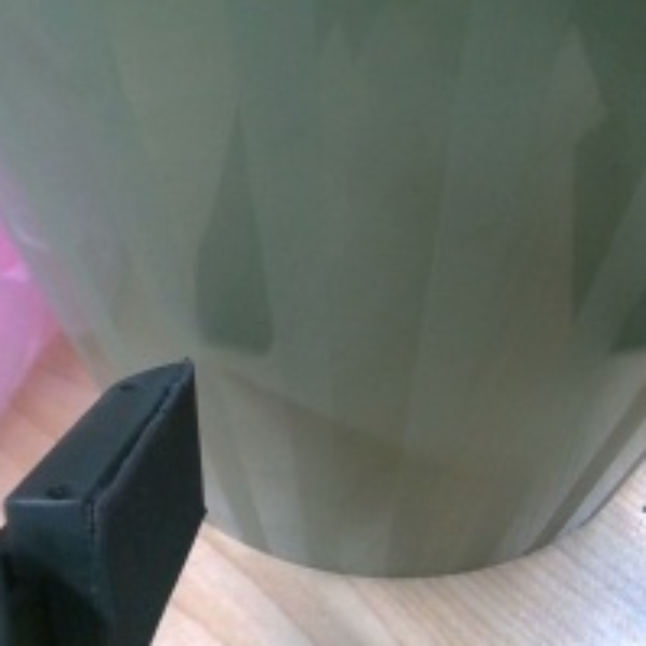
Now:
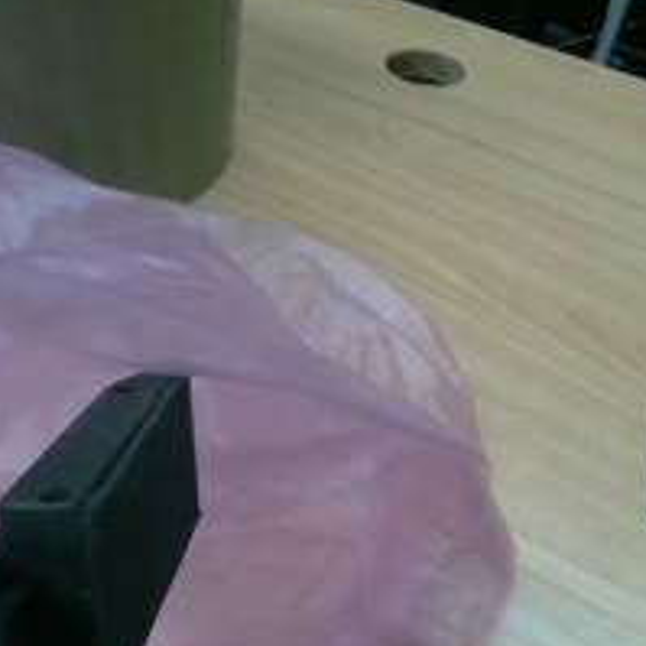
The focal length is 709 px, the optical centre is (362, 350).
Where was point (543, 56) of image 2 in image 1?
out of view
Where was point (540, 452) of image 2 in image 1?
out of view
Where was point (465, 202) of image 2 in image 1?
out of view
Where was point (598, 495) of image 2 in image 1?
out of view
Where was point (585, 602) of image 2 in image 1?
out of view
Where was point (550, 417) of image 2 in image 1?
out of view
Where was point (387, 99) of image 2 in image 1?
out of view
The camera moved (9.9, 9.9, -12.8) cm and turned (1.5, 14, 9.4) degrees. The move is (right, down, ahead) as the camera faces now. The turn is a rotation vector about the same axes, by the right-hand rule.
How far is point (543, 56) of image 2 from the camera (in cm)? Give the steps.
In image 1: out of view, so can't triangulate
Depth ~ 45.8 cm
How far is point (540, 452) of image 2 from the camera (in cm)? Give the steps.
In image 1: out of view, so can't triangulate
Depth ~ 23.7 cm
